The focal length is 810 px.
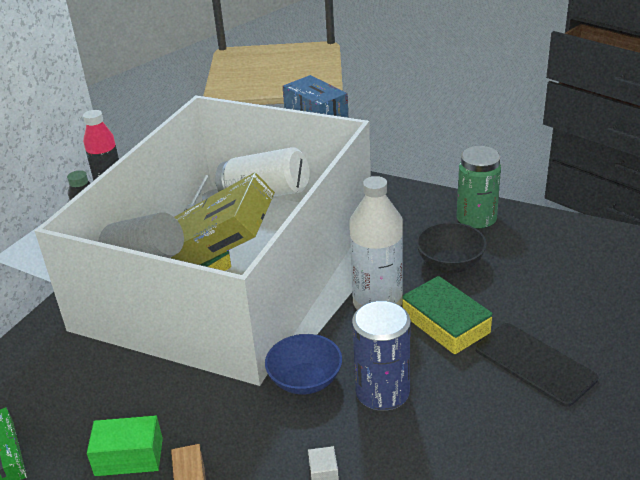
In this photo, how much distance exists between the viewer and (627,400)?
0.966m

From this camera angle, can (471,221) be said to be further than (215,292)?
Yes

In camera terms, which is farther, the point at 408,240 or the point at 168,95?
the point at 168,95

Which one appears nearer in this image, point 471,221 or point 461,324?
point 461,324

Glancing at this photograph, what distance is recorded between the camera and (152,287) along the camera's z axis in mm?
995

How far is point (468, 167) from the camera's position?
120.6 cm

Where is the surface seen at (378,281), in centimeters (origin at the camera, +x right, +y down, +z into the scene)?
(7.7, 5.5, 107.7)

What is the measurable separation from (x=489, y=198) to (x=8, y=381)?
2.377 ft

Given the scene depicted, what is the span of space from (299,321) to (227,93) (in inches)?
62.29

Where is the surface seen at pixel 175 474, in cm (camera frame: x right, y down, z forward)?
(-15.4, 25.1, 87.0)

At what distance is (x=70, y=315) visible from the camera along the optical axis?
1100mm

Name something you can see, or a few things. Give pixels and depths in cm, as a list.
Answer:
- bottle (376,247): 104.4 cm
- block (125,446): 89.9 cm

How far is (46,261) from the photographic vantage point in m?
1.053

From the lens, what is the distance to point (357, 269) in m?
1.081

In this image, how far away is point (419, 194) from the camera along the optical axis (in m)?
1.354

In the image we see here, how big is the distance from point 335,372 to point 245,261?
303 millimetres

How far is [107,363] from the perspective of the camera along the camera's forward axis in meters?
1.069

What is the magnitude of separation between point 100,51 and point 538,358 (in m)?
3.182
